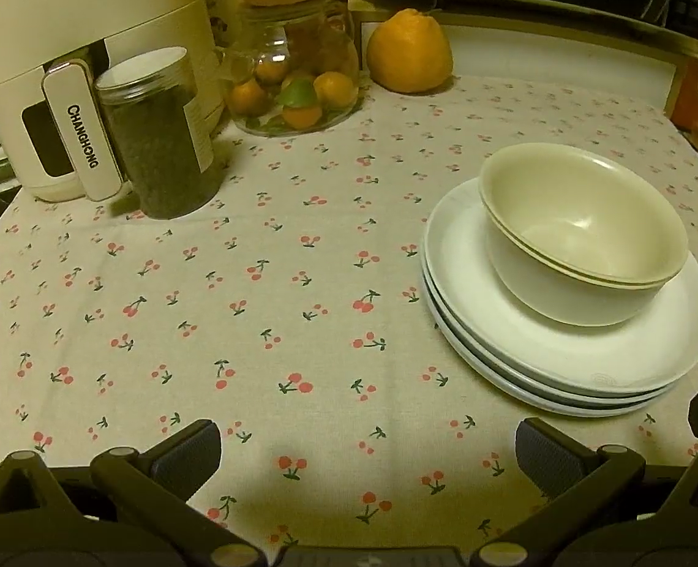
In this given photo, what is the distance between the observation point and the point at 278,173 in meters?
0.367

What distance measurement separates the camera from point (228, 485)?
0.194 m

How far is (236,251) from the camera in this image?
11.94 inches

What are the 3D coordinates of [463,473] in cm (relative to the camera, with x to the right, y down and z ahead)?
(5.3, 8.7, 19.3)

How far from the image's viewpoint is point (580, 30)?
48.0 cm

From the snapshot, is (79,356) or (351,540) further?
(79,356)

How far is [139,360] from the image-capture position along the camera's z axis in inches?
9.68

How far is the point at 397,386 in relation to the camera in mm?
227

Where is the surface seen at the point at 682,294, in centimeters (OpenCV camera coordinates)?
(19.4, 0.3, 21.6)

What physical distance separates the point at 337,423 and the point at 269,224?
0.161 meters

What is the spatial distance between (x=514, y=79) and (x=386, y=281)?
0.408 m

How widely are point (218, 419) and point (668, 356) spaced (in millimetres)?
235

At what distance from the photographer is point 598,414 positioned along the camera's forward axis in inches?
7.49

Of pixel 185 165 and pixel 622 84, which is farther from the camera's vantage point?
pixel 622 84

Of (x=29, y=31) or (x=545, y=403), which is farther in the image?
(x=29, y=31)

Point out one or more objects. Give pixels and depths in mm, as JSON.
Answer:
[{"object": "white Changhong appliance", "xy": [66, 24], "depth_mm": 259}, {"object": "dark jar", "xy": [158, 134], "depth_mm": 290}, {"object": "cherry-print tablecloth", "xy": [250, 299], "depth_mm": 273}]

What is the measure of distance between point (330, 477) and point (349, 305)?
10.4 cm

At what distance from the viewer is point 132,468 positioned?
8.3 centimetres
